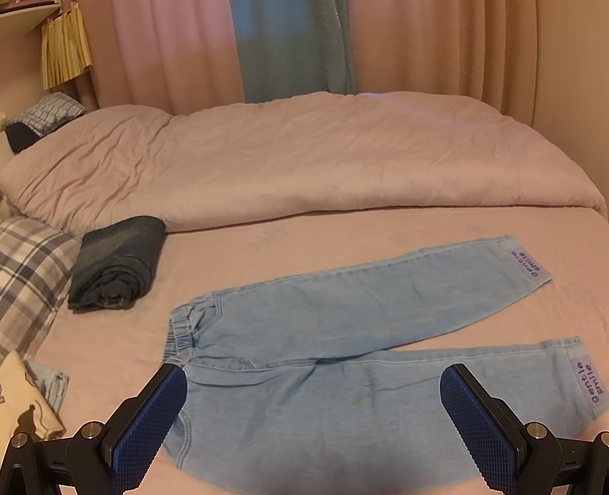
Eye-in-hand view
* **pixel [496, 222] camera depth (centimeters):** 56.6
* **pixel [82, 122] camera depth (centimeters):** 83.2
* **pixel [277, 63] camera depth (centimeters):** 112.1
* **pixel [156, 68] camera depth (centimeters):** 111.1
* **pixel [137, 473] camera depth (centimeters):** 6.1
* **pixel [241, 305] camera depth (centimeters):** 47.8
